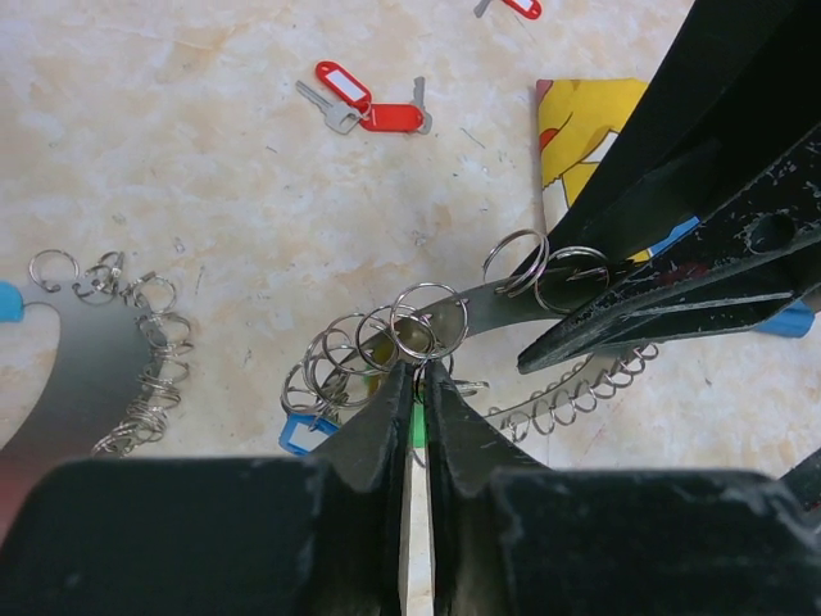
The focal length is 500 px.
The lateral shift required before the jaws line up with the blue grip at (9, 295) is 9 inches left.
Seen from the wrist camera, the key at (340, 116) is offset from the fingertips by 2 inches left.
The camera depth at the key at (340, 116) is 14 inches.
The approach-axis offset between the TCP and the blue grip at (9, 295) is 4 inches.
